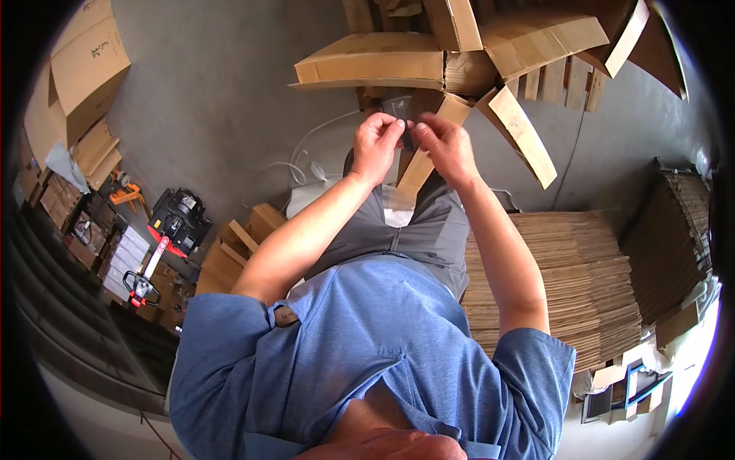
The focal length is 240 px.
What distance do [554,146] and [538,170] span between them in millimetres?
708

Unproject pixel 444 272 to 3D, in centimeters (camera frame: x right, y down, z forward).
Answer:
(18.1, 11.1, 52.8)

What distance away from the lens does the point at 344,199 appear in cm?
37.2

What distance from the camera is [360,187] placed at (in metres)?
0.37

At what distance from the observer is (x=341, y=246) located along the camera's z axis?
562 mm

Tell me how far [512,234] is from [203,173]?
2.10 meters

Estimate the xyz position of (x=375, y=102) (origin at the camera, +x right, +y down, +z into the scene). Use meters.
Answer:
(0.036, -0.534, 0.927)

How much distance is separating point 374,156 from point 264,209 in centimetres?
139.4

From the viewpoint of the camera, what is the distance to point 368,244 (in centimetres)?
55.8

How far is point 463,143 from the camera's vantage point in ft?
1.07

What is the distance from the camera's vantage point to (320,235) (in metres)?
0.37

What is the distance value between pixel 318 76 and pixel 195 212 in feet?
6.71

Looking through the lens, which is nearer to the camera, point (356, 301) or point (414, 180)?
point (356, 301)

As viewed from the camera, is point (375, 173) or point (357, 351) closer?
point (357, 351)

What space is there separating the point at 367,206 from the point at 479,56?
1.557 ft

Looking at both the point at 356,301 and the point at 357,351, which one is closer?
the point at 357,351

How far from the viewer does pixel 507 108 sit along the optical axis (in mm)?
363

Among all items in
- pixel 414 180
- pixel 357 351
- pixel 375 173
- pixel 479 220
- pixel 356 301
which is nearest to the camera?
pixel 357 351

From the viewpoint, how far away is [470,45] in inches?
11.90

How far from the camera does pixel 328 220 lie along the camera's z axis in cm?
37.3

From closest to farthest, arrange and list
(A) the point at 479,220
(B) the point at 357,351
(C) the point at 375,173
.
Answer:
1. (B) the point at 357,351
2. (A) the point at 479,220
3. (C) the point at 375,173

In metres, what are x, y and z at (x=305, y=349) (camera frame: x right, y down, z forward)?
(-0.062, 0.126, 0.209)

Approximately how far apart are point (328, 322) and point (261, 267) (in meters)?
0.15
